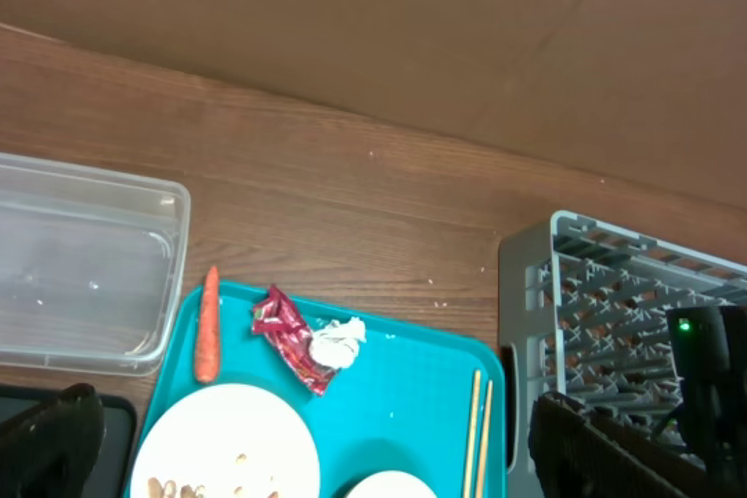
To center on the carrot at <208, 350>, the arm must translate left.
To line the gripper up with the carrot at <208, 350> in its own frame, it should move 11.9 centimeters to the left and 23.7 centimeters down.
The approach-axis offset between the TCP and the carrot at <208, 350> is 31.5 centimeters.
